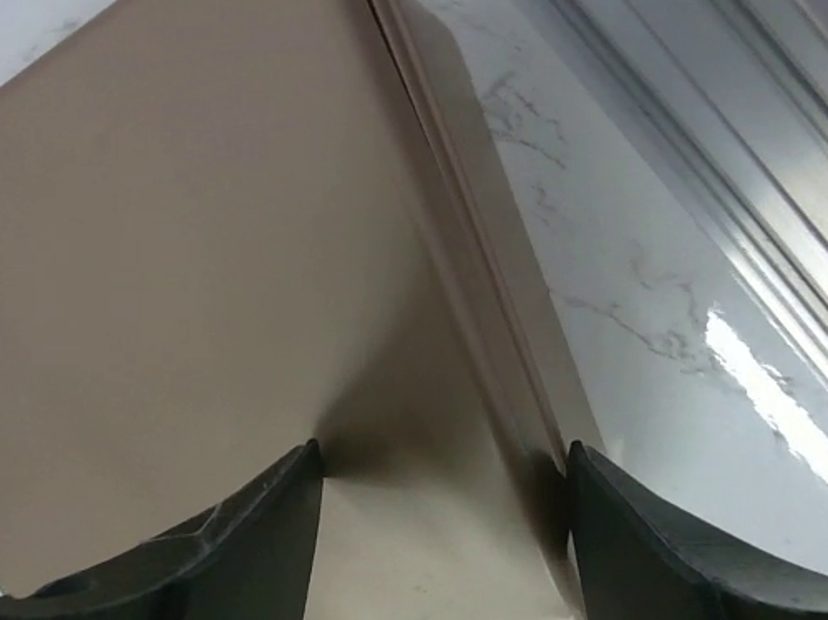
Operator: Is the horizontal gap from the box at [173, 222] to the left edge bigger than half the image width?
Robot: No
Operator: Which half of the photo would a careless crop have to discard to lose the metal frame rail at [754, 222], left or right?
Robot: Right
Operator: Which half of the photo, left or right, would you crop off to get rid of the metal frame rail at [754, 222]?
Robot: Right
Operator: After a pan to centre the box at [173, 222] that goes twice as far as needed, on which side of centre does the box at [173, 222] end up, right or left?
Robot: Right
